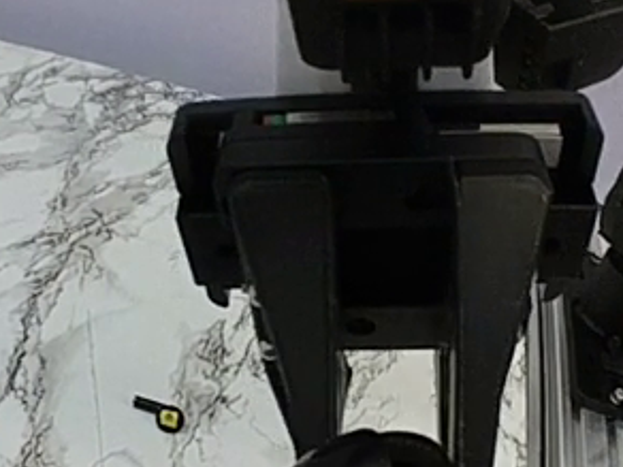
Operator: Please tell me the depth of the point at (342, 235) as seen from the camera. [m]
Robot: about 0.174 m
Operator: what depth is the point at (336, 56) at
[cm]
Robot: about 12.5 cm
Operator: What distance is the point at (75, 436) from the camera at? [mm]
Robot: about 363 mm
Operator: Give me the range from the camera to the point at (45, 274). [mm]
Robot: about 453 mm
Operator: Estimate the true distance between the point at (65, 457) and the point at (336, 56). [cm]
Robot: about 30.1 cm
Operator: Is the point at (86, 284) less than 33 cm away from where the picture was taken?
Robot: no
